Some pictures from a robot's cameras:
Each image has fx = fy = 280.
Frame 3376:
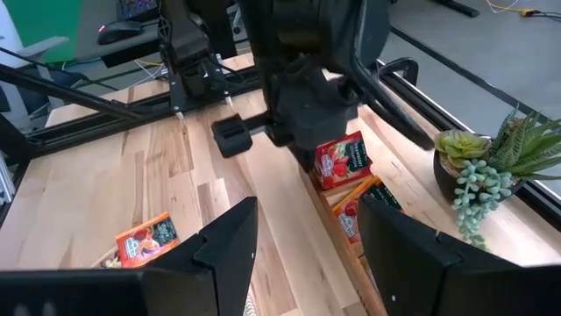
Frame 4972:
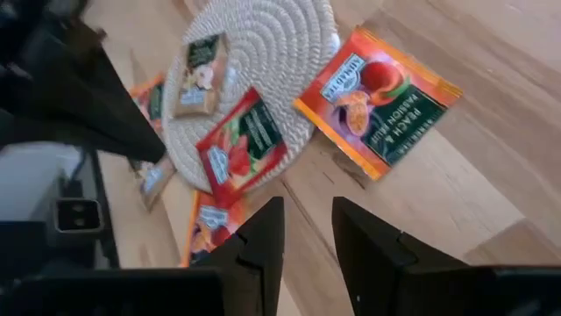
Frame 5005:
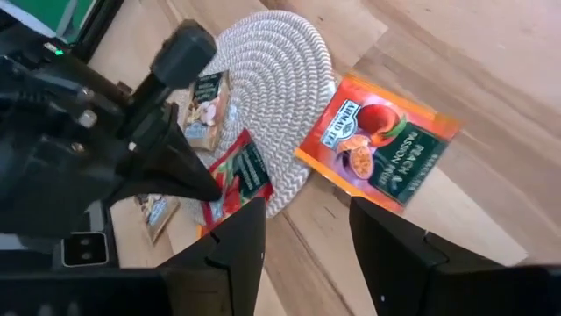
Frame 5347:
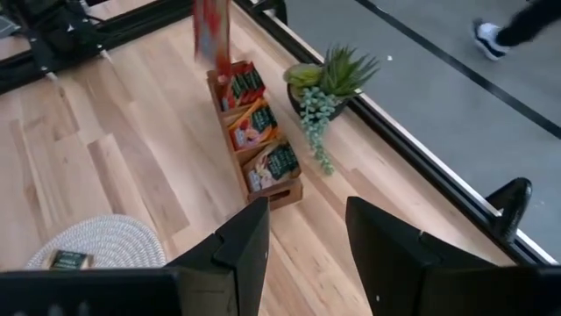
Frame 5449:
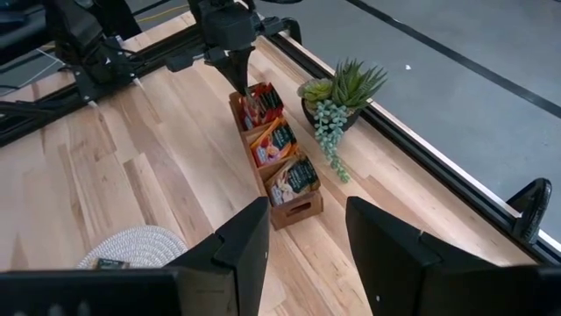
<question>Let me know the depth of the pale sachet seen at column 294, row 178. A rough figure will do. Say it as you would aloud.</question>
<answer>sixteen inches</answer>
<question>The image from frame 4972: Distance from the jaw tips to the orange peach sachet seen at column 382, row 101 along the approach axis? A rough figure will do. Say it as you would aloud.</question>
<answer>three inches</answer>
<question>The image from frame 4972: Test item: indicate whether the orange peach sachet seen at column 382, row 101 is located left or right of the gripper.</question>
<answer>right</answer>
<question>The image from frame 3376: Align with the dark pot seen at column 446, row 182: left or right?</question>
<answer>right</answer>
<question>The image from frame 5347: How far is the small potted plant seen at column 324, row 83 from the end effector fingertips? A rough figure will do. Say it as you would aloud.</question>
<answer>thirteen inches</answer>
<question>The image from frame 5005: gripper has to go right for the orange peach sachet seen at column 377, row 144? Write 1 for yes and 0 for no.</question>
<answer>1</answer>
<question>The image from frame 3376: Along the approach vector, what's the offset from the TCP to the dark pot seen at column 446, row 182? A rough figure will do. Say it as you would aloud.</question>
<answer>nine inches</answer>
